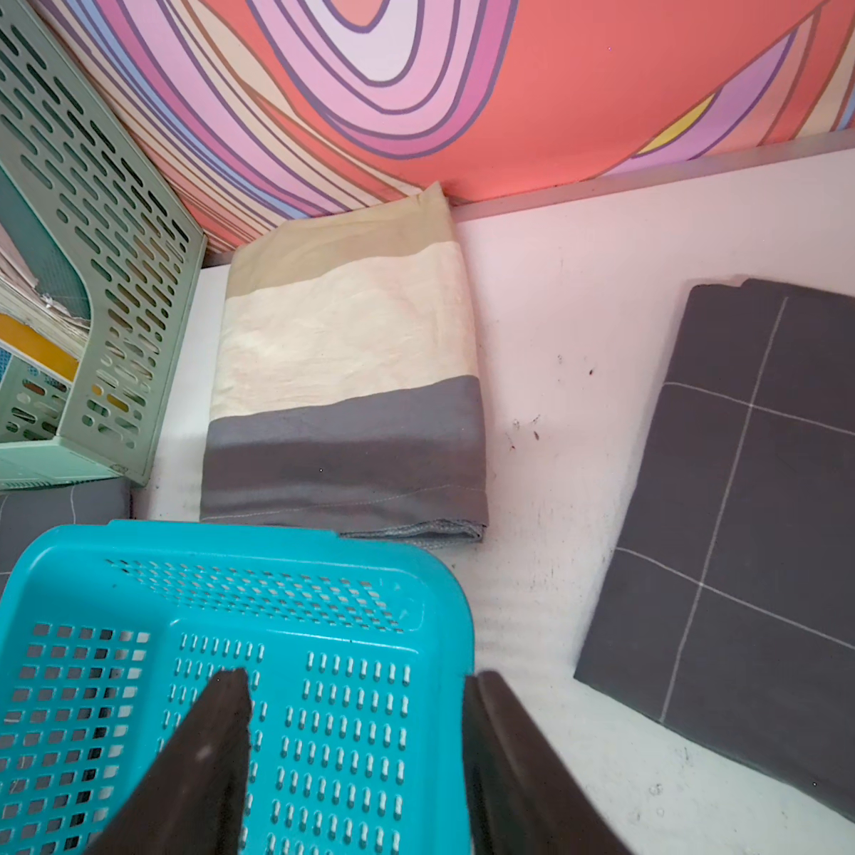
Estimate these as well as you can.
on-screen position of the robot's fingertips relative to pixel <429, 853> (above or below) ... above
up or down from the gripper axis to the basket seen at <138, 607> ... down
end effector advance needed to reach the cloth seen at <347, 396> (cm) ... 27.3
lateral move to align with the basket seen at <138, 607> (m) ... left: 0.157
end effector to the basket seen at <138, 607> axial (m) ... 0.175
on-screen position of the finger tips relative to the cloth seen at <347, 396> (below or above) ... below
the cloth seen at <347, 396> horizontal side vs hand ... left
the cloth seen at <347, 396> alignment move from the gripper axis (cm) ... left: 1.9 and down: 5.5
